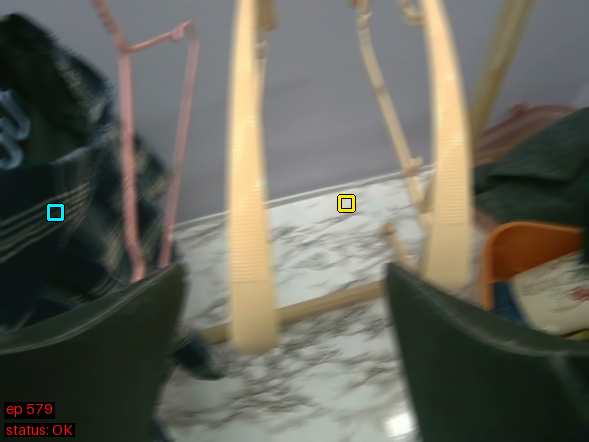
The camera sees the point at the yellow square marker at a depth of 80.7 centimeters.
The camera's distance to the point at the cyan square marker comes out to 22.4 centimeters.
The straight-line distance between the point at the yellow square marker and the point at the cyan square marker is 64.1 centimeters.
